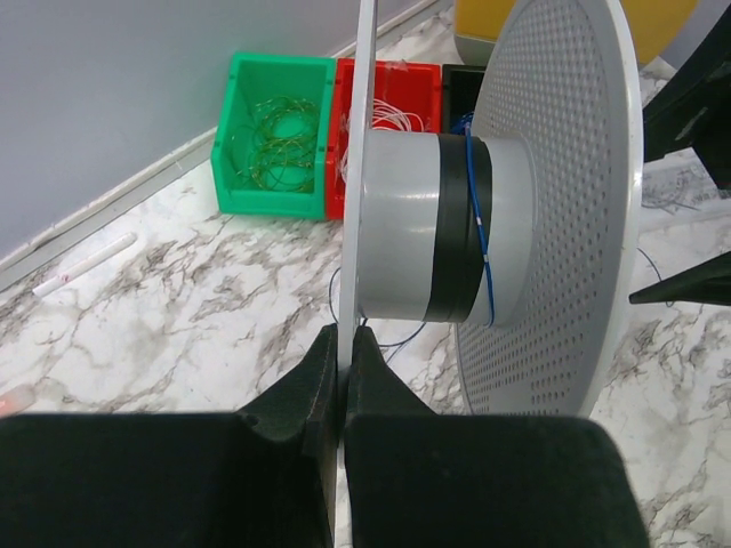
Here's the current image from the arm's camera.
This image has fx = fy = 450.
- pixel x=334, y=63 camera depth: 20.1 inches
- farther of pixel x=661, y=95 and pixel x=82, y=161: pixel x=82, y=161
- pixel x=211, y=332 depth value: 19.5 inches
